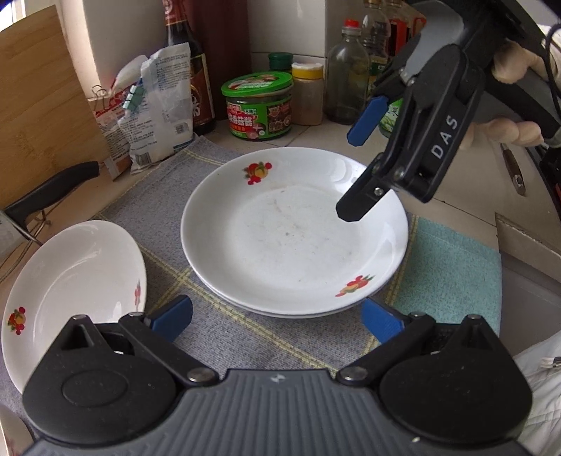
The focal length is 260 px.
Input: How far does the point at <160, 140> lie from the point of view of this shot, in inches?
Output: about 12.3 inches
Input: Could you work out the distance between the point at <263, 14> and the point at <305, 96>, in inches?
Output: about 7.4 inches
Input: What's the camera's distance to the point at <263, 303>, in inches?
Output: about 6.2 inches
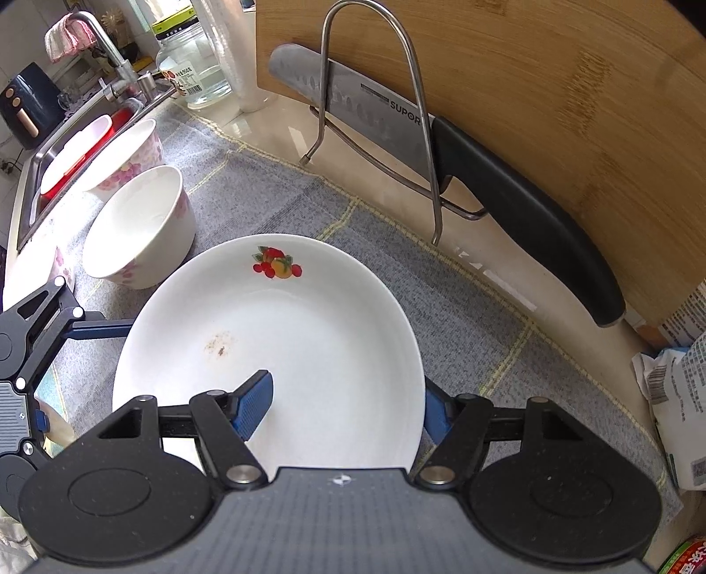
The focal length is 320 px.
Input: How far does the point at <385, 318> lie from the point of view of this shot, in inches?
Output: about 5.2 inches
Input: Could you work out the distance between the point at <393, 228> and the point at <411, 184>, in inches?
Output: about 1.4 inches
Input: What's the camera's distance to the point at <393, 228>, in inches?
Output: about 8.6 inches
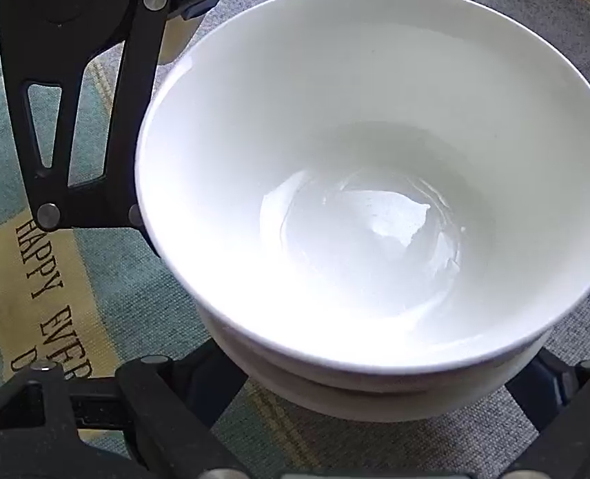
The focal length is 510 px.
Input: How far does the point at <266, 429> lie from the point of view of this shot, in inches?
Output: about 7.0 inches
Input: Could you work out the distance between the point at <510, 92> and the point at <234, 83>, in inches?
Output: about 2.8 inches
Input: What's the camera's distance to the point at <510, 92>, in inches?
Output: about 4.8 inches
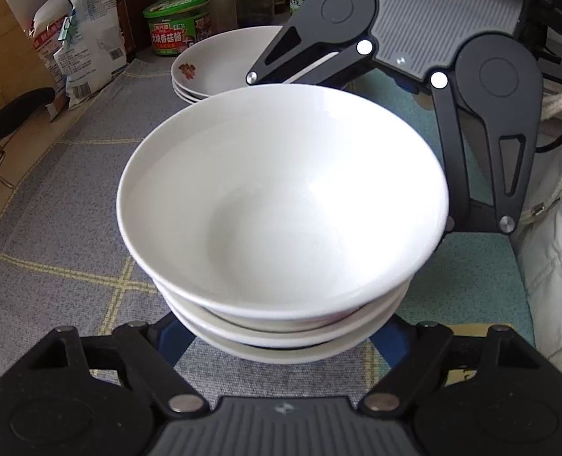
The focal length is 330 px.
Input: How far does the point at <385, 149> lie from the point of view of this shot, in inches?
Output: about 4.9 inches
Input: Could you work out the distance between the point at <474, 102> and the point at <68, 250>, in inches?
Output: about 10.7 inches
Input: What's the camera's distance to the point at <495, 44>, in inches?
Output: about 4.1 inches
